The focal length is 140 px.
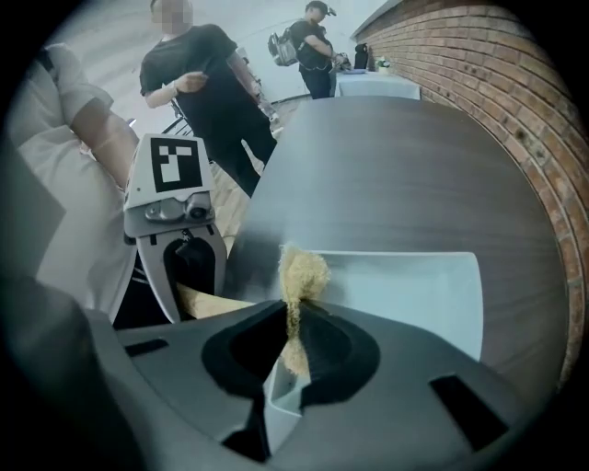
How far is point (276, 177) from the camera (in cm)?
27.0

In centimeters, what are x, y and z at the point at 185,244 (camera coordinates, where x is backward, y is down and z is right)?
(-14.1, 1.3, -13.0)

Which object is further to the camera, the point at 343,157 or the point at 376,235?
the point at 343,157

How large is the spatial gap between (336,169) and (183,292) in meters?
0.297

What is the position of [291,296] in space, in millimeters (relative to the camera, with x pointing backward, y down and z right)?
(-98, 47, -2)

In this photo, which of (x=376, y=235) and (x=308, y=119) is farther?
(x=308, y=119)

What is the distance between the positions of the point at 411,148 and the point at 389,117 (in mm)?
181

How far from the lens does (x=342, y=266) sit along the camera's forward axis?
0.519ft

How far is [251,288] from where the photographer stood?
17.9 centimetres

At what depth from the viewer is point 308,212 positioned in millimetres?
208

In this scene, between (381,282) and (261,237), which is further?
(261,237)

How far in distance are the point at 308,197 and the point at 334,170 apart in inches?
2.96

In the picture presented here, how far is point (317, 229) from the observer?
19.1 centimetres

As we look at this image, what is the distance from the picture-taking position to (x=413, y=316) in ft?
0.359

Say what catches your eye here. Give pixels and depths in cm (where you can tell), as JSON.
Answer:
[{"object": "scrubber", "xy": [301, 273], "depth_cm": 10.3}, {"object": "brick wall", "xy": [515, 83]}]

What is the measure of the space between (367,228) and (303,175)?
153 mm

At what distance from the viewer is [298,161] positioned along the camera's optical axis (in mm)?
275

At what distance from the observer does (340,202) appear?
0.200 m
